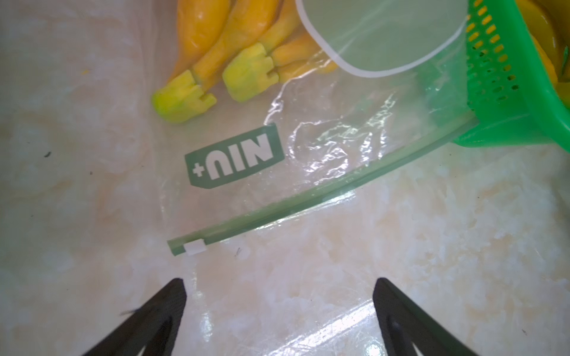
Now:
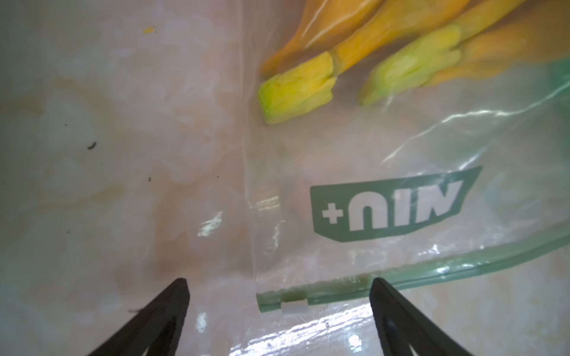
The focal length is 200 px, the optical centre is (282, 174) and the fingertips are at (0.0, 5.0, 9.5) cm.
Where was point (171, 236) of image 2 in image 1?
[109, 212]
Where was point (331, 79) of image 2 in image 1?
[196, 85]
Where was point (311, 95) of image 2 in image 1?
[184, 98]
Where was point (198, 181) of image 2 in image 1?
[128, 170]
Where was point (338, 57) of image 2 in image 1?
[195, 71]
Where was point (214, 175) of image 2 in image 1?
[139, 165]
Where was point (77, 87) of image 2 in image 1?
[36, 116]
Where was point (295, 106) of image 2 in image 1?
[176, 106]
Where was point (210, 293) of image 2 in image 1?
[142, 252]
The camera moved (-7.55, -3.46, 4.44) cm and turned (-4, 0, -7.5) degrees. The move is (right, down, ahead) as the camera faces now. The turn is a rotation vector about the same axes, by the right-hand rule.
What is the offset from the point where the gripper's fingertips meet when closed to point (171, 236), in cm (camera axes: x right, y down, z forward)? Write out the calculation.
Match in image 1: (109, 212)
Lens distortion: small
Corrected for the turn = (109, 212) rotated by (4, 0, 7.5) degrees = (108, 175)
Shift in x = 108 - 171 = -63 px
Pixels from centre = 108 - 282 = -174 px
Depth = (focal length × move right - pixels from centre × move ahead) / shift = (200 × (-7.55) - (-174) × 4.44) / (-63) = (-1510 - (-772.56)) / (-63) = -737.44 / (-63) = 11.7 cm
Right of the camera ≈ -6.6 cm
Down from the camera ≈ 3.4 cm
From the fingertips = (right, down, depth) - fingertips = (-6.6, 3.4, 11.7) - (0.0, 5.0, 9.5) = (-6.6, -1.6, 2.2) cm
Is that point where the fingertips would close? no
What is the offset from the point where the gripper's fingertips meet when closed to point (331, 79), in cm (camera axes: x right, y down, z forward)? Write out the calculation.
Match in image 1: (196, 85)
Lens distortion: small
Corrected for the turn = (196, 85) rotated by (4, 0, 7.5) degrees = (207, 57)
Shift in x = 207 - 331 = -124 px
Pixels from centre = 207 - 282 = -75 px
Depth = (focal length × move right - pixels from centre × move ahead) / shift = (200 × (-7.55) - (-75) × 4.44) / (-124) = (-1510 - (-333)) / (-124) = -1177 / (-124) = 9.5 cm
Right of the camera ≈ 2.3 cm
Down from the camera ≈ -4.3 cm
From the fingertips = (right, down, depth) - fingertips = (2.3, -4.3, 9.5) - (0.0, 5.0, 9.5) = (2.3, -9.3, 0.0) cm
Is that point where the fingertips would close? no
